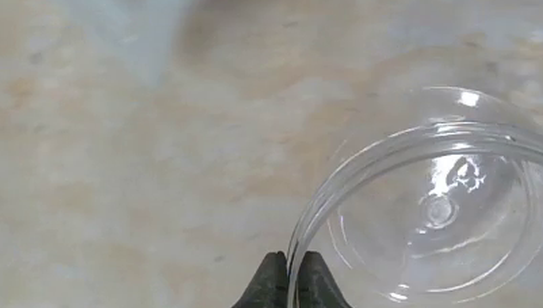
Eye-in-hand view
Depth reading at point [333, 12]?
21.2 centimetres.
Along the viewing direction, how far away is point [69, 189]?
25.3 centimetres.
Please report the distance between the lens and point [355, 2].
21.0 centimetres.
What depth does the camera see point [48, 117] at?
24.6 centimetres.
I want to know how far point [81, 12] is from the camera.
19.3 centimetres.
